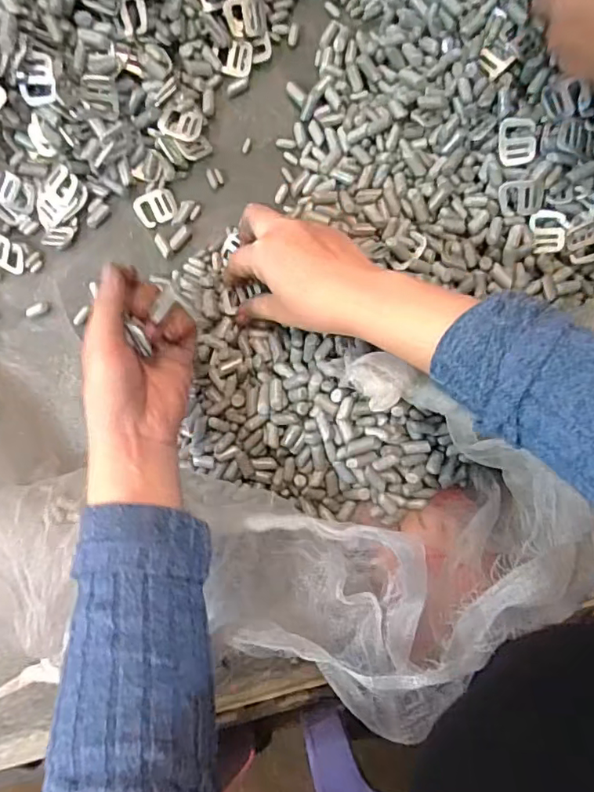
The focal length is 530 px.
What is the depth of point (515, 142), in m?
0.398
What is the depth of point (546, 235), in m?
0.411
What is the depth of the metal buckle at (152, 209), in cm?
43.7
